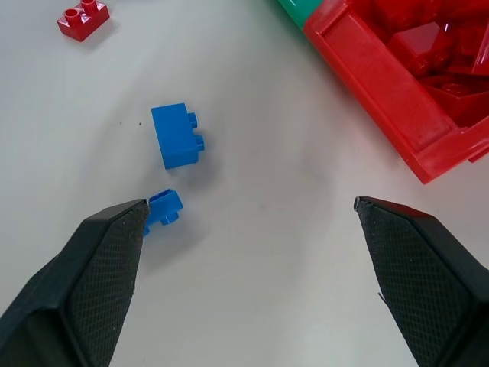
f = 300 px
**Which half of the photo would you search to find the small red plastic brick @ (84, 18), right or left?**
left

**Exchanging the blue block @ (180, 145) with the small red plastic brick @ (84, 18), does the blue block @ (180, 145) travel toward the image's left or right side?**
left

